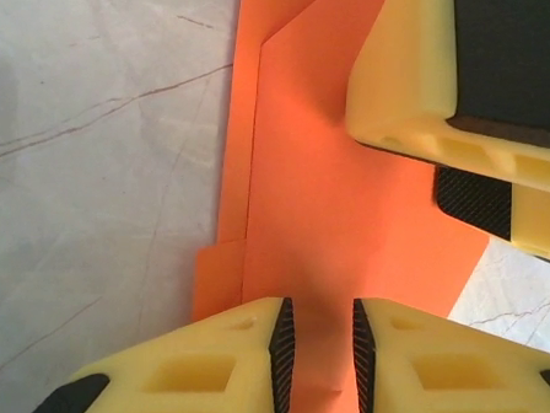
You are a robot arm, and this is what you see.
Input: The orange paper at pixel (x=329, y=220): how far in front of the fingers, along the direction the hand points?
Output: around 21 millimetres
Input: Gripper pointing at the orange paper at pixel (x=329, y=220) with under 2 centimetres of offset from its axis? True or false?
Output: true
